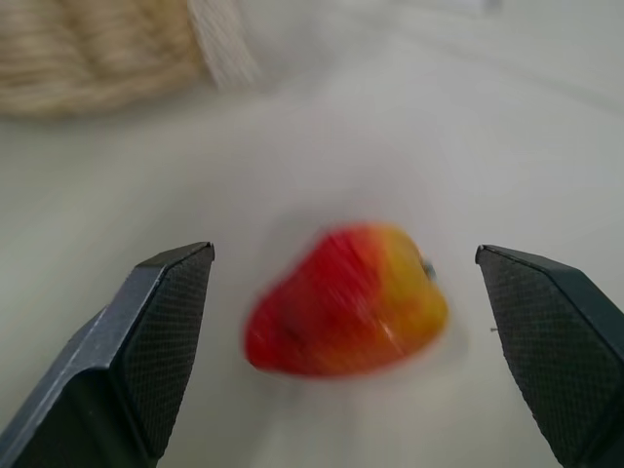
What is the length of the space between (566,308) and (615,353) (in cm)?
1.1

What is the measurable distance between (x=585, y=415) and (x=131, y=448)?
0.246 ft

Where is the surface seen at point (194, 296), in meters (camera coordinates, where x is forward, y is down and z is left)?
(0.089, 0.015, 0.026)

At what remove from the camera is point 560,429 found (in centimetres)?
6.8

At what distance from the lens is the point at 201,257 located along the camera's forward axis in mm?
95

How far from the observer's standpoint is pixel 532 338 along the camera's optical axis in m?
0.08

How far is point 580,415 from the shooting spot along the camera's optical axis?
0.208 feet

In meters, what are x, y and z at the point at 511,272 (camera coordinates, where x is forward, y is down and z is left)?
(0.086, 0.009, -0.046)

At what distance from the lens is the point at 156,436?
6.6 centimetres

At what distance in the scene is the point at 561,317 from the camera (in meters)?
0.07

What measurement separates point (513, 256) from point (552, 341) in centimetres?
2.2

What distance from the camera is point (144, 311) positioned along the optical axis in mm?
65

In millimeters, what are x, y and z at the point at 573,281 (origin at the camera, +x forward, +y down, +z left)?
(71, 9, -50)

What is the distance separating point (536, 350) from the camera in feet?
0.25

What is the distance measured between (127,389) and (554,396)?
0.07 m

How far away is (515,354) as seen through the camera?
0.274 ft

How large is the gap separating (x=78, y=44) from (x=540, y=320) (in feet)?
0.66
